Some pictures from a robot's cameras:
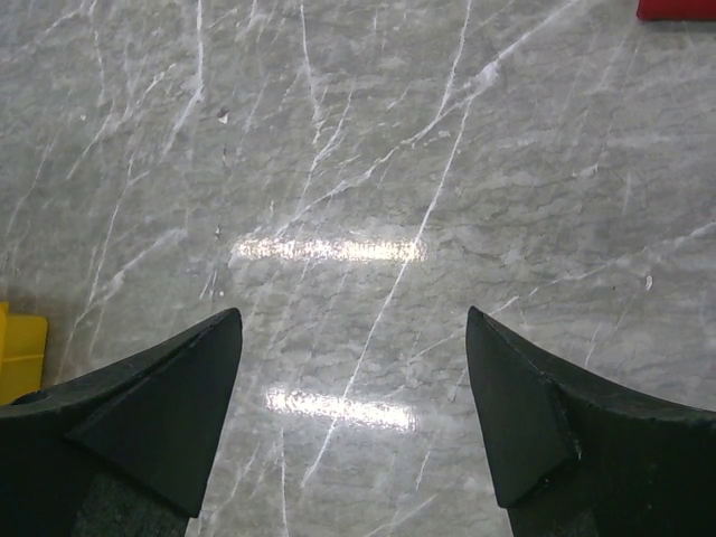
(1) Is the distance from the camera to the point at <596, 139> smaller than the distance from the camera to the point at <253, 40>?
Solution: yep
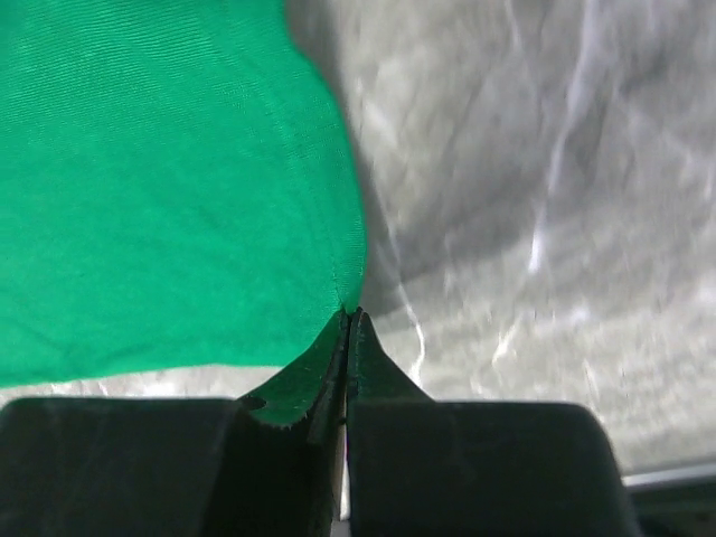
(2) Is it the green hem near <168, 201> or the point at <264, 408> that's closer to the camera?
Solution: the point at <264, 408>
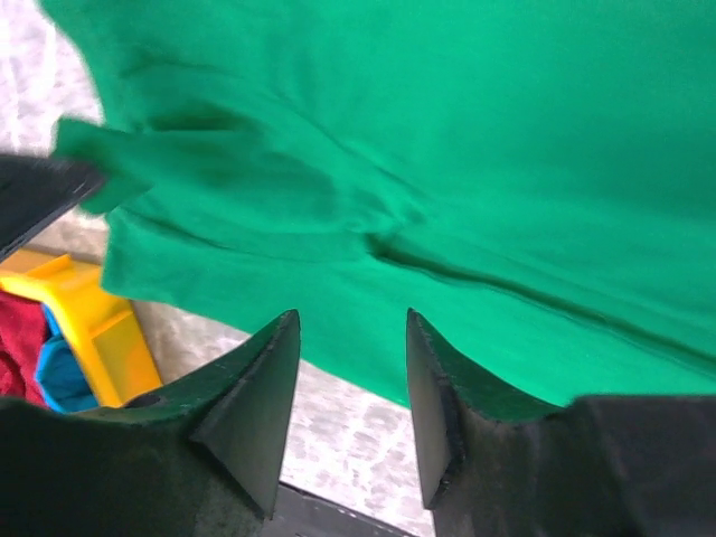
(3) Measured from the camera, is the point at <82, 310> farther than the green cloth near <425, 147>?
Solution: yep
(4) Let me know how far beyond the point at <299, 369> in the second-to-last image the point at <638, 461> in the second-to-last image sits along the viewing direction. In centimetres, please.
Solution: 11.2 cm
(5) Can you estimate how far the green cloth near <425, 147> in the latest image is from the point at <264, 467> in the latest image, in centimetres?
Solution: 15.0 cm
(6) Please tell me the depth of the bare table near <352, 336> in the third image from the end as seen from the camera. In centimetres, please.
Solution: 34.6 cm
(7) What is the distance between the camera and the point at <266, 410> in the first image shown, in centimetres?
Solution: 36.5 cm
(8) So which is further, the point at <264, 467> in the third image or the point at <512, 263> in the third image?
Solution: the point at <512, 263> in the third image
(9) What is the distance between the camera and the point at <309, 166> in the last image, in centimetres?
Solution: 23.1 cm
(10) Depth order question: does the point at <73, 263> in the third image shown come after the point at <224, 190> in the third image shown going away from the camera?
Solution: yep
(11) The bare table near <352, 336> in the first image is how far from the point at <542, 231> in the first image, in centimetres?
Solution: 16.1 cm
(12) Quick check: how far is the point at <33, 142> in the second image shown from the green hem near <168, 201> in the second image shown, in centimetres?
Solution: 4.8 cm
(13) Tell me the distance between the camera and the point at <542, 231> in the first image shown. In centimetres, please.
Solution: 30.9 cm
